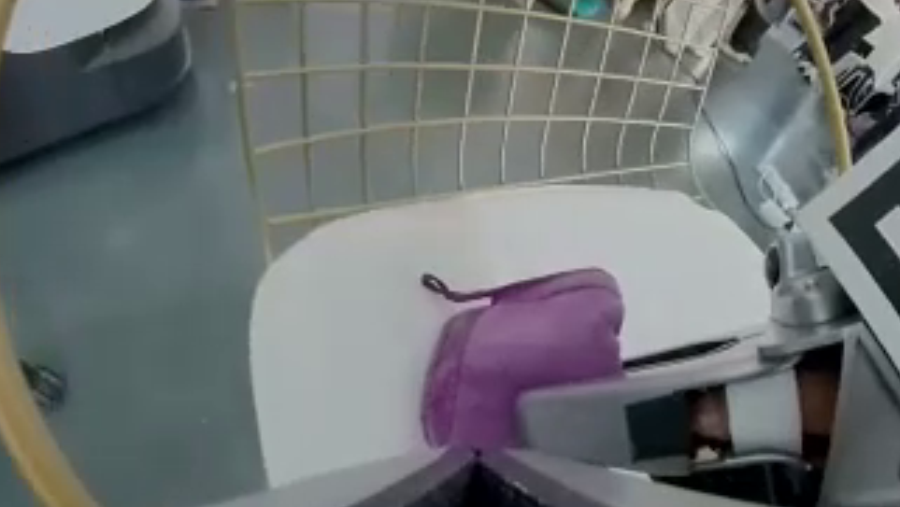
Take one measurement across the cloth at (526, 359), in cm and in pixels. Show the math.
Real span ~ 8.5 cm
Opposite edges: (433, 359), (621, 359)
Span in the image = 621 - 433 = 188 px
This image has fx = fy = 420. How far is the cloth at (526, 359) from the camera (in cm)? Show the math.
Distance from the camera = focal length * real span / span in the image = 420 * 8.5 / 188 = 19.0 cm
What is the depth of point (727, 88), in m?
1.94
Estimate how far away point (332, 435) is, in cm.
16.4
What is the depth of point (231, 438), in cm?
53.0
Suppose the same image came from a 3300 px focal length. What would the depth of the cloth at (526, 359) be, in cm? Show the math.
Distance from the camera = focal length * real span / span in the image = 3300 * 8.5 / 188 = 149.2 cm
